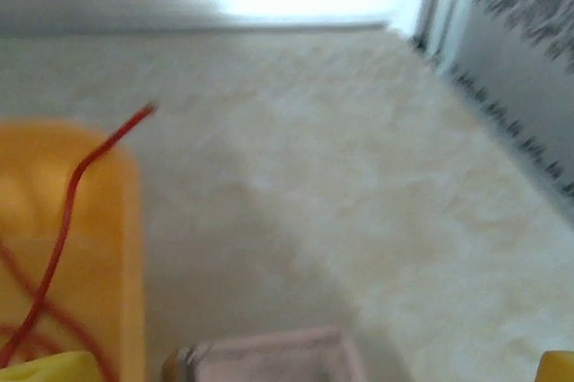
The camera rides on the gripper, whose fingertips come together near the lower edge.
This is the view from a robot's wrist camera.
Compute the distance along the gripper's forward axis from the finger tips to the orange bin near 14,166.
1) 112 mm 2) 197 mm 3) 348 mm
1)

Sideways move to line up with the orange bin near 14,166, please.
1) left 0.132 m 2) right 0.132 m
1)

